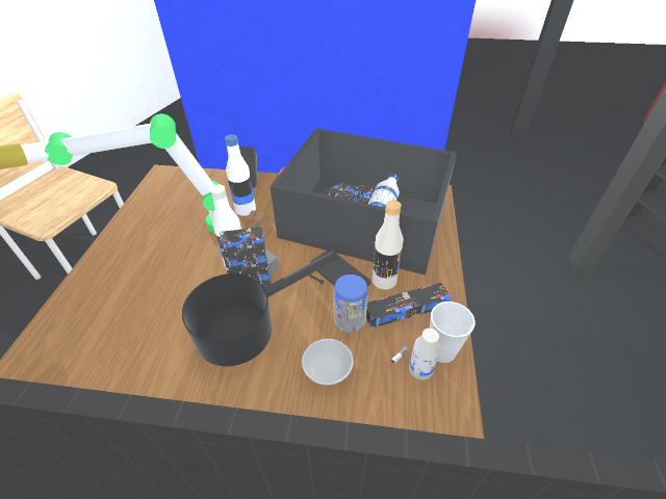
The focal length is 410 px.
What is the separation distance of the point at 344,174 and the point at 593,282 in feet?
5.412

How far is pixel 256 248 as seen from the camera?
857 millimetres

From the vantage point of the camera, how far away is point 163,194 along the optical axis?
1.236 metres

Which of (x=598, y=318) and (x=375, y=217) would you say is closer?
(x=375, y=217)

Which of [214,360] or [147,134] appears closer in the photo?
[214,360]

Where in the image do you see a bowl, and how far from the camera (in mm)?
(327,362), 826 mm

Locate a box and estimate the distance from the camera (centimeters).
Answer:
[346,191], 107.6 centimeters

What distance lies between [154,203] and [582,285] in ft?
6.766

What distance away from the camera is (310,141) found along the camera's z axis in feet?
3.699

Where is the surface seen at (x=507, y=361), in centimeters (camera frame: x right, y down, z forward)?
(77.3, 49.6, 180.9)

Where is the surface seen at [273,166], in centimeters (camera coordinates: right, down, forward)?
(-24.6, -34.0, 167.7)

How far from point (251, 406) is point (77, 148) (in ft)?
2.273

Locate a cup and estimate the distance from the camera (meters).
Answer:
(454, 324), 0.826 meters

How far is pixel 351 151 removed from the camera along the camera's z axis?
1173 mm

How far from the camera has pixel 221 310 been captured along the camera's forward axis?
3.022 ft

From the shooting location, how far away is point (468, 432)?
28.71 inches

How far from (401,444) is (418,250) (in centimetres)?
69.2

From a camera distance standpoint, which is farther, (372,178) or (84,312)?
(372,178)

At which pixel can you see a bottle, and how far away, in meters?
(238,178), 1.073 meters

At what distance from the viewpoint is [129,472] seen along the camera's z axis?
15.84 inches

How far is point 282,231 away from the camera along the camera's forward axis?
1070mm
